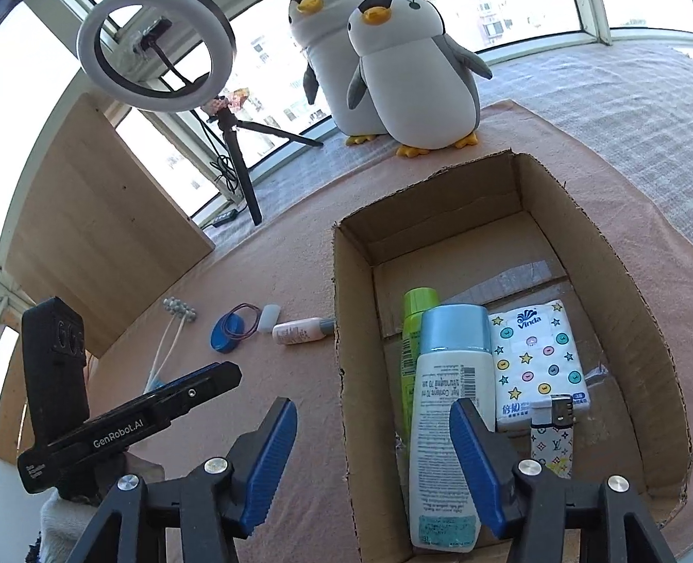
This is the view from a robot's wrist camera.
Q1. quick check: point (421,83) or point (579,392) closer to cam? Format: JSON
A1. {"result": "point (579,392)"}

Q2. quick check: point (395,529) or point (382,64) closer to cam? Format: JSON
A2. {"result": "point (395,529)"}

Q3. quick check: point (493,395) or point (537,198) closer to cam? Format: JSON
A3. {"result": "point (493,395)"}

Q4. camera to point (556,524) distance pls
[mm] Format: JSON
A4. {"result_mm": 42}

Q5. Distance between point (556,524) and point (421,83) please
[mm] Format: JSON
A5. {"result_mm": 365}

